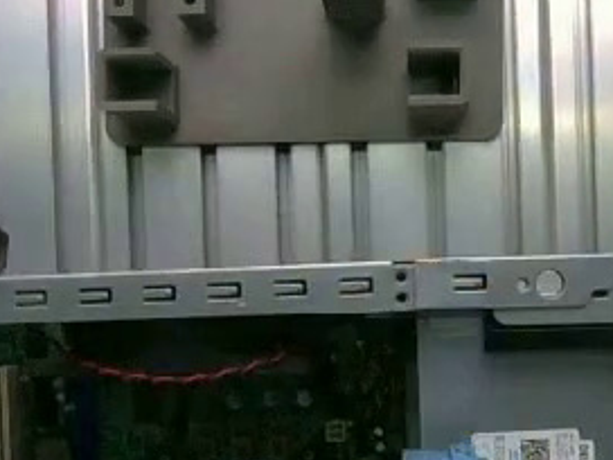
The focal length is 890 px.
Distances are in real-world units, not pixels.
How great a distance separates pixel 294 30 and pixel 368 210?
101mm

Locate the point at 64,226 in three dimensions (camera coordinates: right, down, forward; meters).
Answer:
(-0.127, -0.001, 0.493)

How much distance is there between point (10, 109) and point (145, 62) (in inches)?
3.66

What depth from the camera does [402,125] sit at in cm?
46.9

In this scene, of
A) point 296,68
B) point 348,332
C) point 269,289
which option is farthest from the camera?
point 296,68

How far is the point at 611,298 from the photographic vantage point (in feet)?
0.941

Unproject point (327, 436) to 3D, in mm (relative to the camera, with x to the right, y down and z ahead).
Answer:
(11, 102, 437)

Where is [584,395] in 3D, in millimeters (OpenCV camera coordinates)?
(97, 57, 298)

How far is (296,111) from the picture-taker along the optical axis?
477mm

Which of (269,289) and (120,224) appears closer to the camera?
(269,289)

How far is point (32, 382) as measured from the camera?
46.6 cm

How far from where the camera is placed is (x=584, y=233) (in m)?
0.457

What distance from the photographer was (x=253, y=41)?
48.2cm

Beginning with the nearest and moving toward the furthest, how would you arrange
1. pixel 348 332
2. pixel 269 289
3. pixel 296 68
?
pixel 269 289
pixel 348 332
pixel 296 68

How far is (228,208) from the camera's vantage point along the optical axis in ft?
1.581

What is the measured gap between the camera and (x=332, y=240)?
0.473 m

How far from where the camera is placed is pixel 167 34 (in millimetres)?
485

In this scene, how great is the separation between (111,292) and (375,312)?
89 mm

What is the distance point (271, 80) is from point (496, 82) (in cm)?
11.7

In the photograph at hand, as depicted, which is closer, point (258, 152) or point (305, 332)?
point (305, 332)

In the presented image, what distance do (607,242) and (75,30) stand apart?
30.3 cm

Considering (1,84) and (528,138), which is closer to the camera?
(528,138)

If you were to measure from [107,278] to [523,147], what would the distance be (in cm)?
24.6
